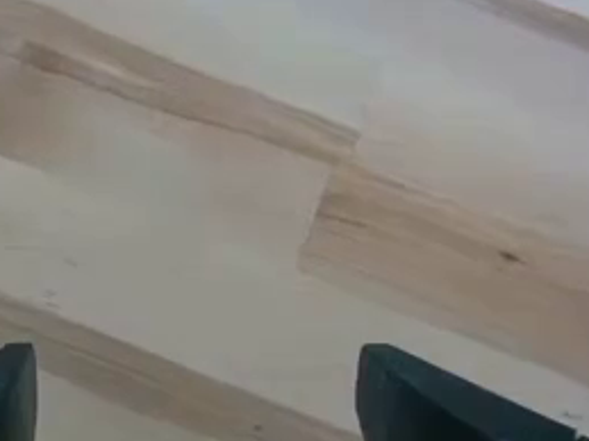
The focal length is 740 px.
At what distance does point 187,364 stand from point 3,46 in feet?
0.436

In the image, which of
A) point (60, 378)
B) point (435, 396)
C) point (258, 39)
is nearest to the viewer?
point (435, 396)

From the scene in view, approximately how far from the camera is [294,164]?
0.887ft

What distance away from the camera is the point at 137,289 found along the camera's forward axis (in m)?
0.248

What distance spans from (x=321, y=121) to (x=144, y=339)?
101 millimetres

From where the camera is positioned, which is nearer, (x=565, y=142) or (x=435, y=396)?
(x=435, y=396)

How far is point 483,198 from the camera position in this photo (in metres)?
0.282

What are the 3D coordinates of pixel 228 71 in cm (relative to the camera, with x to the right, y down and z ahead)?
(-2.5, -5.4, 27.4)

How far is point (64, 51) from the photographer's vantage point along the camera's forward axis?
0.263 metres

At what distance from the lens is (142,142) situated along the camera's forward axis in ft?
0.856

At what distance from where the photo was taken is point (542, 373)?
27.0 cm

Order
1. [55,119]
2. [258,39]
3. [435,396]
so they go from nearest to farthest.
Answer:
[435,396], [55,119], [258,39]

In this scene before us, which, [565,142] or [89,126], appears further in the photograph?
[565,142]

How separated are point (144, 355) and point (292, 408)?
0.052 metres

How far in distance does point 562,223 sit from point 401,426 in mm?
207

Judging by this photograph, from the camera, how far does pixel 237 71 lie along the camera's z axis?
0.274 metres

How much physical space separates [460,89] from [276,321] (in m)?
0.111

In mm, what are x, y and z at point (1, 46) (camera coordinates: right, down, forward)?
(-107, -64, 258)

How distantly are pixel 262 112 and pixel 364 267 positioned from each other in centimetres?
6.6

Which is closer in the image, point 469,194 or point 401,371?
point 401,371

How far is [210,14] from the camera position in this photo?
27.8cm

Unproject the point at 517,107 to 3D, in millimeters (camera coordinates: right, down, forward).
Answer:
(79, -41, 293)

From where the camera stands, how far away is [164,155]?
0.857 ft
